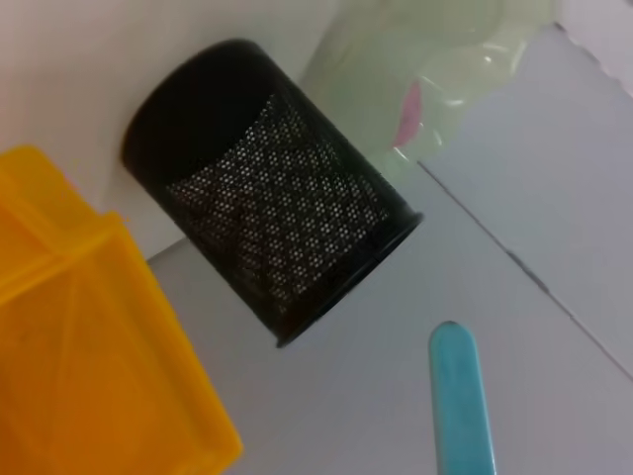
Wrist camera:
Input: What distance is the plate at 435,41 from the camera at?
(A) 0.074 meters (B) 0.148 meters (C) 0.300 meters
Output: C
Input: Answer this for the image: the spot at pixel 598,64 closer to the camera than the spot at pixel 57,350?
(A) No (B) Yes
Output: A
Input: How much further from the camera does the spot at pixel 568,415 appear to be than the spot at pixel 205,135?
(A) 0.140 meters (B) 0.221 meters
Output: B
